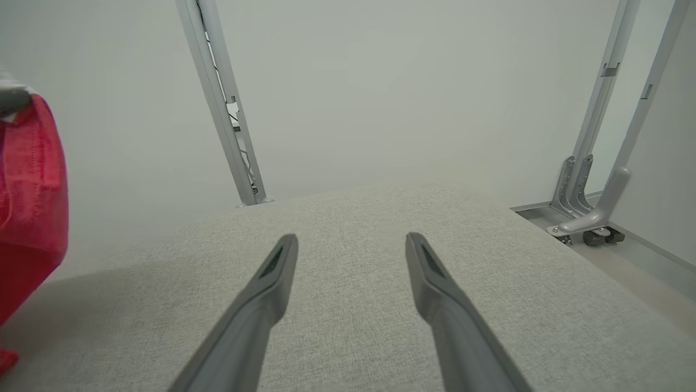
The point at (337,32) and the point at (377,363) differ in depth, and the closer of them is the point at (377,363).
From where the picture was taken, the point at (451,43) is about 0.62 m away.
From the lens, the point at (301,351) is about 0.20 m away.
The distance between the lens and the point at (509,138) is 0.77 m.
